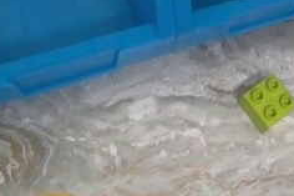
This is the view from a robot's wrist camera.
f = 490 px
Question: How wide is the small green brick at (x=268, y=101), so I know how far to open the claw, in cm? Number only.
Answer: 4

Question: Tell me the distance from the camera to the small green brick at (x=268, y=101). Measure in cm. Number only.
Answer: 37

